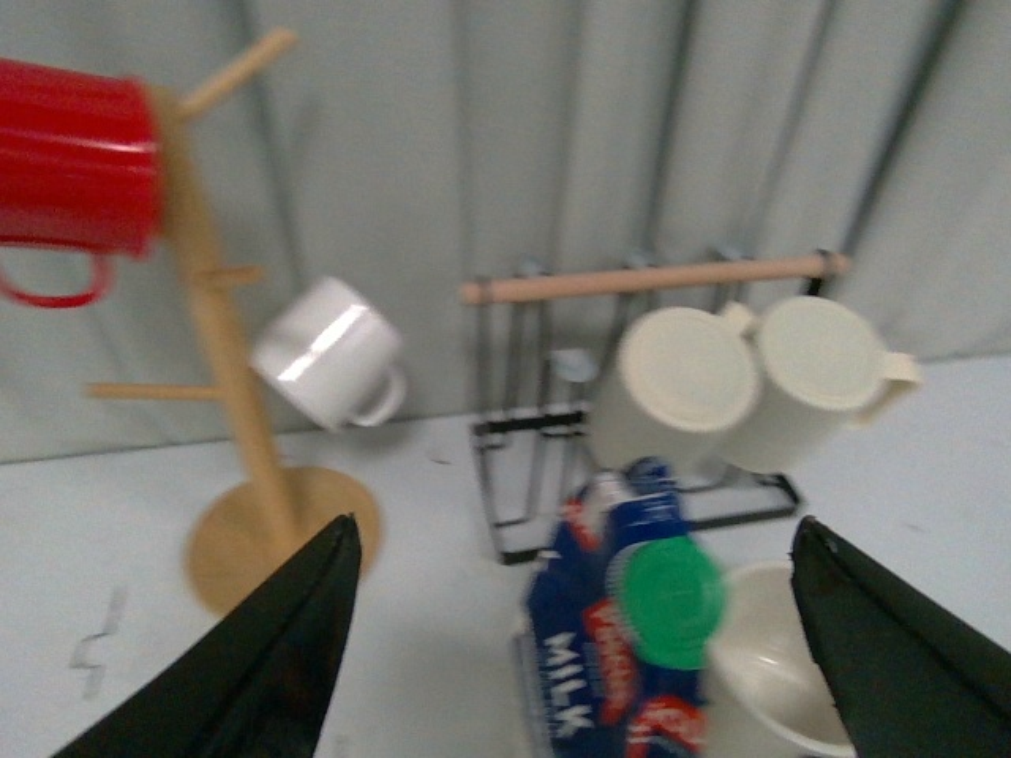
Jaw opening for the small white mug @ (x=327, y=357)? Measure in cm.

~9.3 cm

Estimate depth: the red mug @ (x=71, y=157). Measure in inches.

~8.3 in

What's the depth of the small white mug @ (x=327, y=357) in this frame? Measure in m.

~0.339 m

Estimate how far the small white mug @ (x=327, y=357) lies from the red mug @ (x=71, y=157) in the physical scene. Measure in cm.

~15.1 cm

